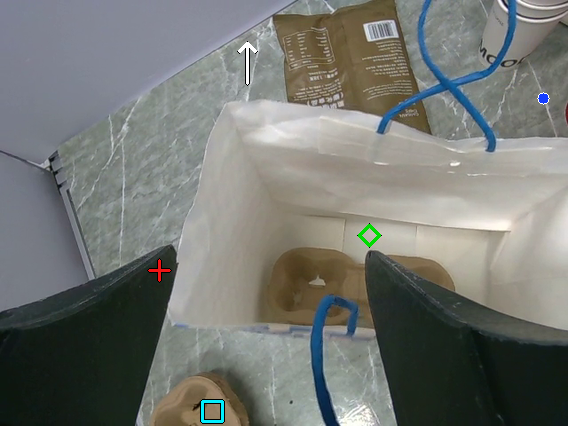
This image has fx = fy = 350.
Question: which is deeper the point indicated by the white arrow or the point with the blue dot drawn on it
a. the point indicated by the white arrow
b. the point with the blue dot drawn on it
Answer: a

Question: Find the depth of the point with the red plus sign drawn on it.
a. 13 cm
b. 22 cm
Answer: a

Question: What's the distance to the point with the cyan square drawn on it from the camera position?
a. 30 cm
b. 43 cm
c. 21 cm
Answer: b

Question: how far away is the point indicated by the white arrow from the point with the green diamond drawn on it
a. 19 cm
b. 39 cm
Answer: b

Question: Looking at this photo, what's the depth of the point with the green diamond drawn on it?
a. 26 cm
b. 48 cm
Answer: b

